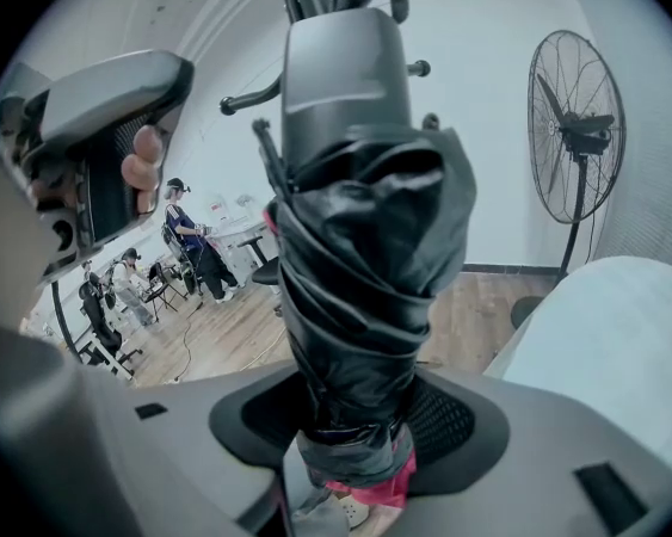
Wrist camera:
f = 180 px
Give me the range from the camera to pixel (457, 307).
~106.8 cm.
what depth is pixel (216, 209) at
~264.5 cm.
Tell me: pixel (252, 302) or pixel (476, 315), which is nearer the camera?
Pixel (476, 315).
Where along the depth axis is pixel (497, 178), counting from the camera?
~84.4 cm.
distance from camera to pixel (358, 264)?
~6.1 cm.
